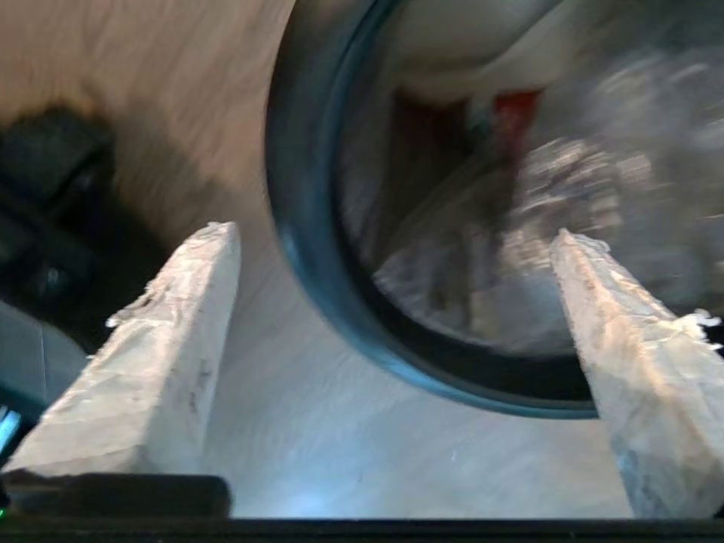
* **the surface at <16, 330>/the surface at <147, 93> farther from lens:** the surface at <147, 93>
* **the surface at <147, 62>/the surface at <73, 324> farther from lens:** the surface at <147, 62>
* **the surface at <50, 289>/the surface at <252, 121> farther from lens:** the surface at <252, 121>
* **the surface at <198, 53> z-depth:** 43 cm
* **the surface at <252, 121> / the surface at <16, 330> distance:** 26 cm
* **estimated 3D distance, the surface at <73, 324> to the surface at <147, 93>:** 24 cm
